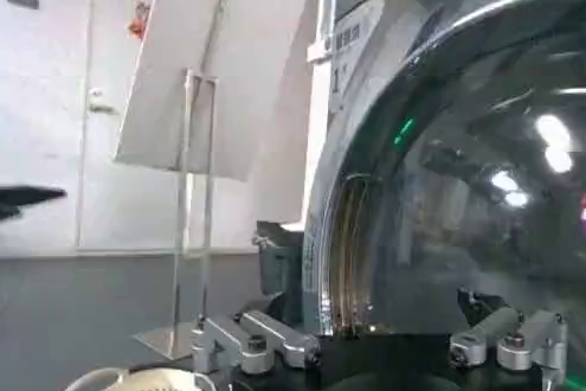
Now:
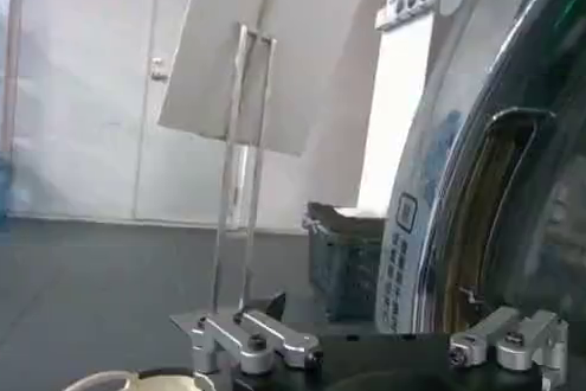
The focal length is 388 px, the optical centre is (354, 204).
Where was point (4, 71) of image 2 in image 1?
out of view
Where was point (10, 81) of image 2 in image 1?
out of view
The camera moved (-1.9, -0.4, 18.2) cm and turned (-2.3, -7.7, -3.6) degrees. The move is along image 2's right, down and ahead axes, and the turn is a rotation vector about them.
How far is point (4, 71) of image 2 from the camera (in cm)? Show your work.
In image 1: out of view, so can't triangulate
Estimated depth ≈ 194.4 cm
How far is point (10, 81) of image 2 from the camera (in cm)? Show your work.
In image 1: out of view, so can't triangulate
Estimated depth ≈ 196.0 cm
